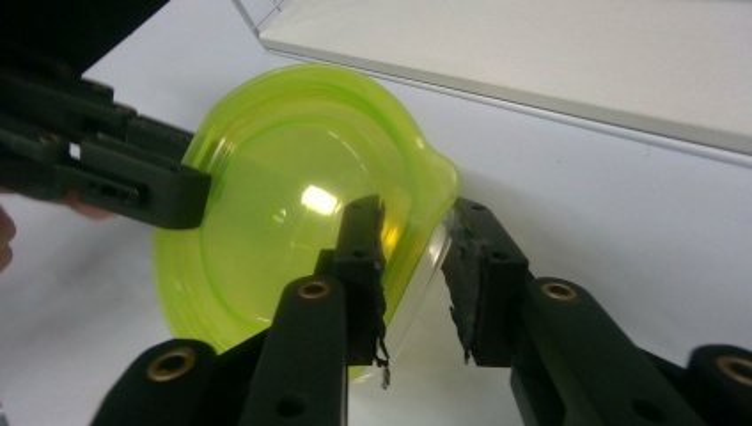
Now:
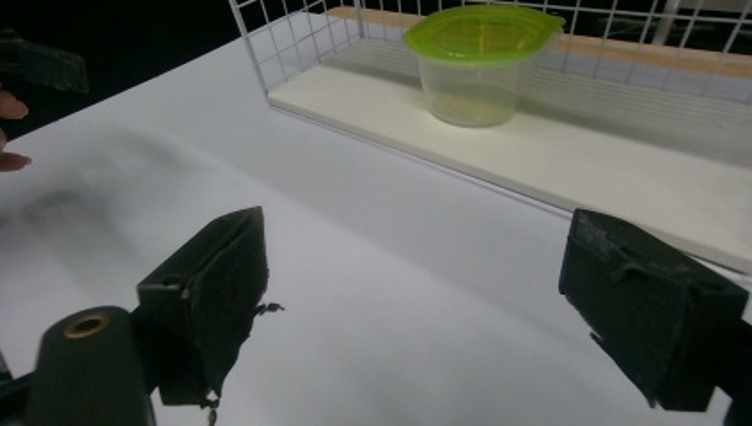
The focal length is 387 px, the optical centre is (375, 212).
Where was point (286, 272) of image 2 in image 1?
hidden
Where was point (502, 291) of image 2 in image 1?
[654, 309]
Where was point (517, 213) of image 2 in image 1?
[651, 167]
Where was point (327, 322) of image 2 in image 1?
[391, 377]
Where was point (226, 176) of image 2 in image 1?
hidden
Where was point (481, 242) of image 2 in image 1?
[601, 224]
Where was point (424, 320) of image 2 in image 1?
hidden
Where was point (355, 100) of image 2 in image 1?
[373, 21]
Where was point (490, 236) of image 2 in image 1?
[614, 213]
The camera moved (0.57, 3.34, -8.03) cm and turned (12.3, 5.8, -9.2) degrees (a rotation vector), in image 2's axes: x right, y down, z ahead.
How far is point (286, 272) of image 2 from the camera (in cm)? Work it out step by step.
Match in image 1: hidden, so can't triangulate
Depth ≈ 24.2 cm
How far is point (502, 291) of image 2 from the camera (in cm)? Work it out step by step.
Match in image 1: (654, 309)
Lens distortion: small
Corrected for the turn = (654, 309) rotated by (-12.3, -5.8, 9.2) degrees = (595, 437)
Shift in y = 437 - 291 = 146 px
Pixels from centre = 437 - 212 = 225 px
Depth = (focal length · move down - pixels from centre · move ahead) / shift = (387 · 3.34 - 225 · (-8.03)) / 146 = (1292.58 - (-1806.75)) / 146 = 3099.33 / 146 = 21.2 cm
